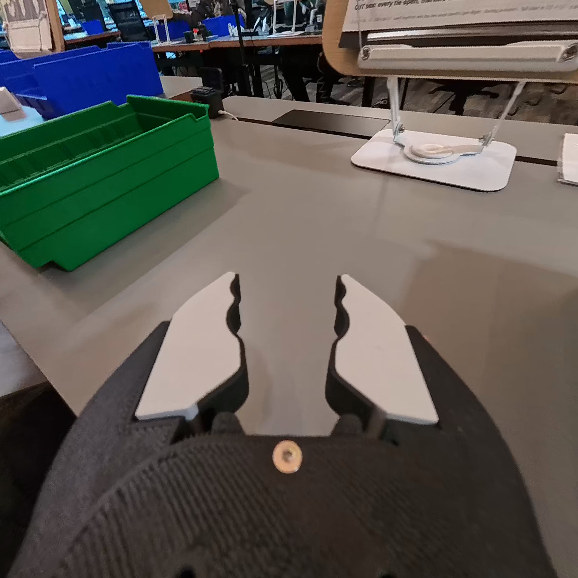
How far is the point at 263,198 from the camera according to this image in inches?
14.58

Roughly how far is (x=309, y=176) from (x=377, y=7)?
19.6 cm

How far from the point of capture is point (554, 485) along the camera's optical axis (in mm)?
143

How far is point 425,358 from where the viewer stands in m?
0.079

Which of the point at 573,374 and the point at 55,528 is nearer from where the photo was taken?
the point at 55,528

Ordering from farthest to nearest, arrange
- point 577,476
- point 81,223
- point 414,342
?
point 81,223 → point 577,476 → point 414,342

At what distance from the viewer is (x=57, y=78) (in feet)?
1.676

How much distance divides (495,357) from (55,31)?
1.265 meters

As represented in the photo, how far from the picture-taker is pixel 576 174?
1.096 feet

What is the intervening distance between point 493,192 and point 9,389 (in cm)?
115.4

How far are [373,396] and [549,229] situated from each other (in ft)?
1.174

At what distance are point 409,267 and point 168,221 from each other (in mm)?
328

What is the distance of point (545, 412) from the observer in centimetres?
16.6

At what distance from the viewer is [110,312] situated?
0.836 ft

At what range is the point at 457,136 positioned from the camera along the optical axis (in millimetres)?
432

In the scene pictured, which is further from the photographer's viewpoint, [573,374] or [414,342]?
[573,374]

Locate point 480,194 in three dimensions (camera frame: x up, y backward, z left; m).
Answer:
(0.129, -0.329, -0.260)

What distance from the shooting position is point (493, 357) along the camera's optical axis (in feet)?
0.633

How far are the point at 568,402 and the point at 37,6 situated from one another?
1.385 meters

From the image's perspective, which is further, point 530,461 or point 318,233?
point 318,233

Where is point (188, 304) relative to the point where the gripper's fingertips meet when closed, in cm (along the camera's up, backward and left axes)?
(-1.3, 4.5, 4.2)

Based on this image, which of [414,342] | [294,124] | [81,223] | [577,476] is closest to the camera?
[414,342]

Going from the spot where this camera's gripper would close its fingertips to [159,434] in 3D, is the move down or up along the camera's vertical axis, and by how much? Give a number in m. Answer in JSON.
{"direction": "down", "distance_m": 0.041}

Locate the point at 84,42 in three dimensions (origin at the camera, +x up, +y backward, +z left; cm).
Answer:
(306.7, -301.9, 254.6)

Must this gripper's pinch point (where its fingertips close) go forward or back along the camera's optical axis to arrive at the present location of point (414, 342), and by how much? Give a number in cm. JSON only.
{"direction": "back", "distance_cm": 6.1}

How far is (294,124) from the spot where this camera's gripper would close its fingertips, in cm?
55.5

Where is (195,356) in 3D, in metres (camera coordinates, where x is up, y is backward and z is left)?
(-0.022, -0.078, 0.030)
